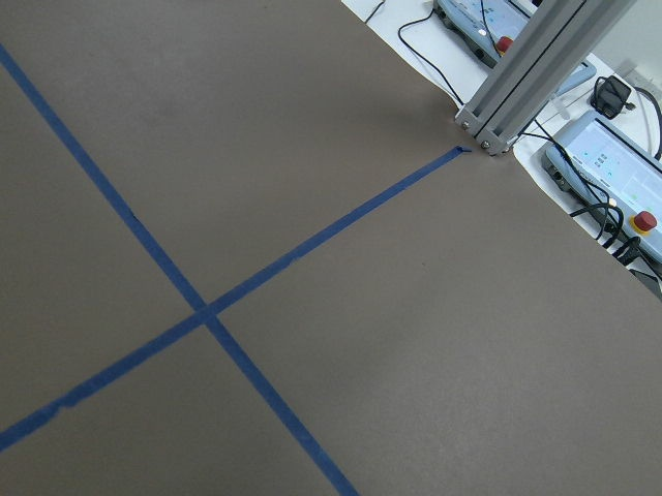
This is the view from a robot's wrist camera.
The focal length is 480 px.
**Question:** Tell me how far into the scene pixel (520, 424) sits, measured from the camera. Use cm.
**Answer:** 37.7 centimetres.

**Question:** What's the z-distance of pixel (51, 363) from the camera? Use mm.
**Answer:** 291 millimetres.

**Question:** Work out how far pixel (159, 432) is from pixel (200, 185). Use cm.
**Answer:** 19.5 centimetres.

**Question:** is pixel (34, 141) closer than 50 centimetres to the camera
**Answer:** Yep.

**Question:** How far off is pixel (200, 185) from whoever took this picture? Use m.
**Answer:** 0.397 metres.

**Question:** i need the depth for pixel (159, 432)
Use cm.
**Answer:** 29.0 centimetres.

